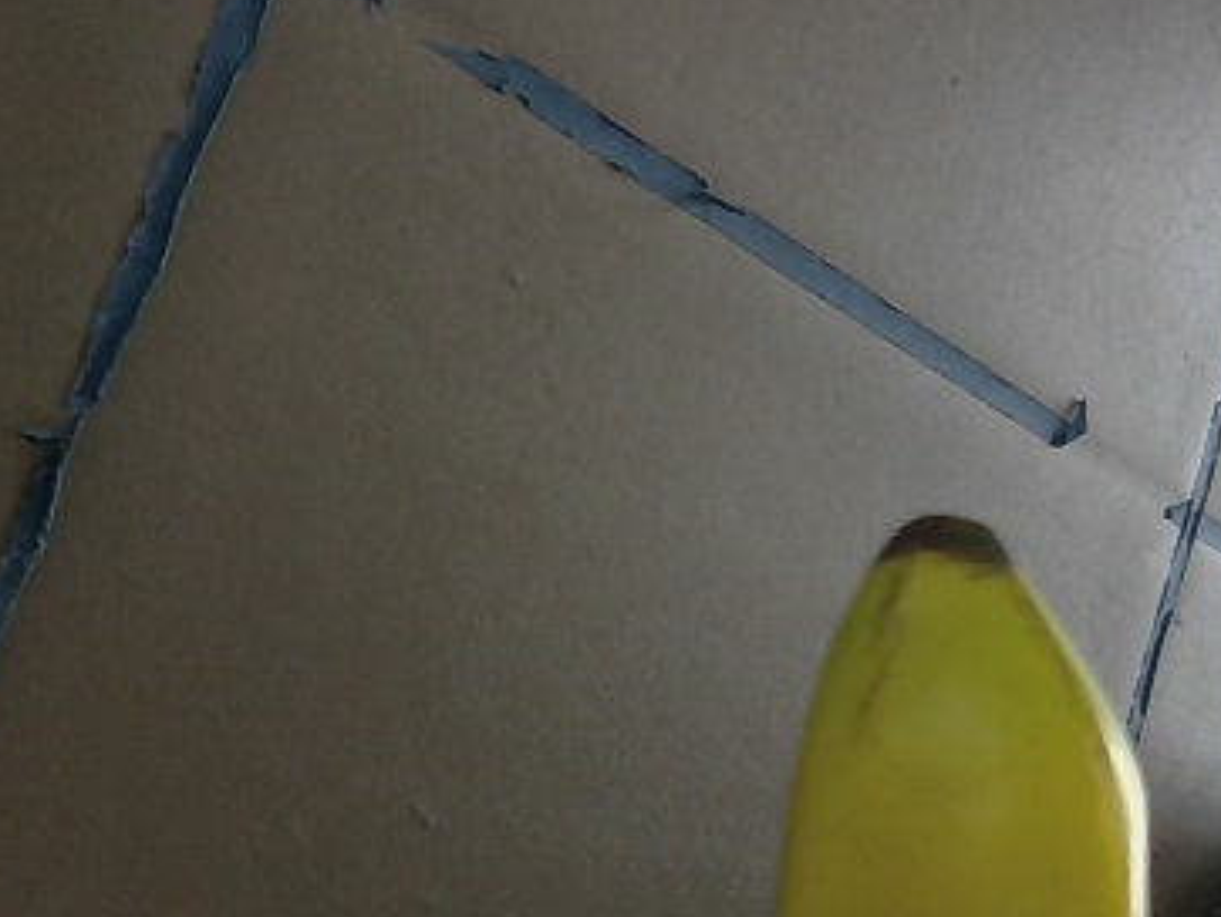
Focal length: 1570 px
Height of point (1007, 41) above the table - 0.0 cm
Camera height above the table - 30.1 cm
